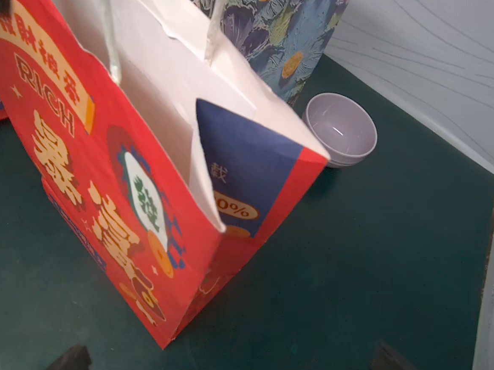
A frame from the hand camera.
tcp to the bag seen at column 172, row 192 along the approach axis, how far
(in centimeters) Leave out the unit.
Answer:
4.7
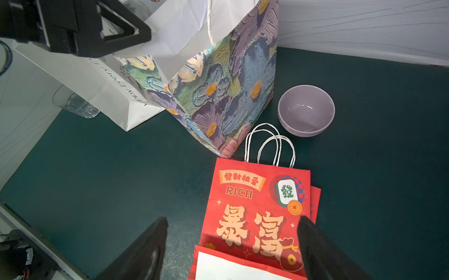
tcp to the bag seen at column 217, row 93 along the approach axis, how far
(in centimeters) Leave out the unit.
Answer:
17.0
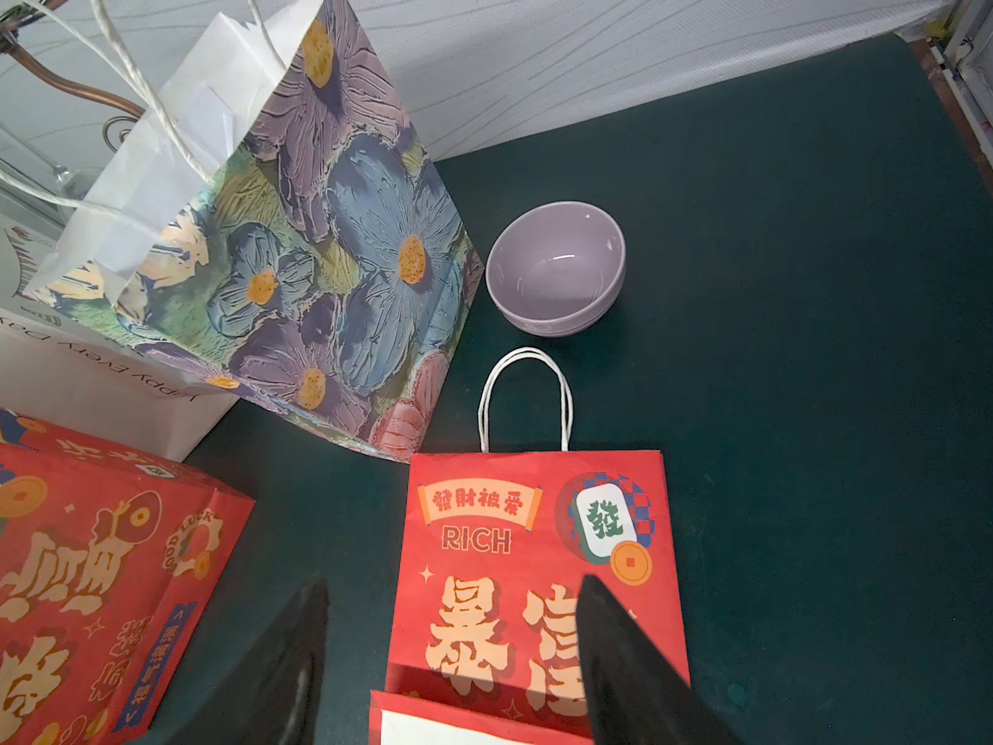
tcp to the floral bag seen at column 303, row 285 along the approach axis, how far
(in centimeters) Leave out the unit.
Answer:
17.7
